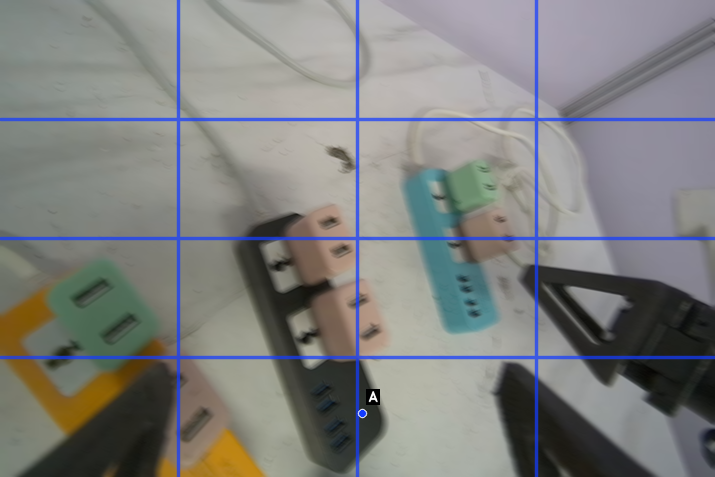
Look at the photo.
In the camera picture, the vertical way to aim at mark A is down.
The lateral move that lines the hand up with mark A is 0.016 m right.
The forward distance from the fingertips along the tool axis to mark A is 0.076 m.
